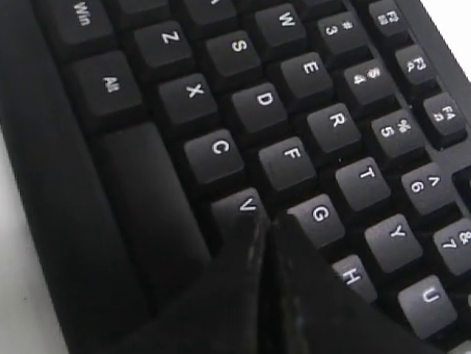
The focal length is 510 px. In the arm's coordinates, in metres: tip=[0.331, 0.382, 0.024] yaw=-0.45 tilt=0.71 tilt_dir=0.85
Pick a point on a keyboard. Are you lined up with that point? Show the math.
Keyboard: pixel (205, 67)
Where the gripper would land if it went straight down: (248, 281)
Gap right in the picture: about -0.013 m
Gap up in the picture: about 0.062 m
Picture right, in the arm's axes = (cos(yaw), sin(yaw)) = (cos(-0.45), sin(-0.45)) = (0.900, -0.435)
Picture up, in the arm's axes = (-sin(yaw), cos(yaw)) = (0.435, 0.900)
Move = gap right * picture right + gap up * picture up = -0.013 * (0.900, -0.435) + 0.062 * (0.435, 0.900) = (0.015, 0.061) m
Target = tip + move = (0.331, 0.382) + (0.015, 0.061) = (0.346, 0.443) m
Distance to move = sqrt(0.015^2 + 0.061^2) = 0.063 m
Lined up (within 0.02 m)? 0.063 >= 0.02, so no
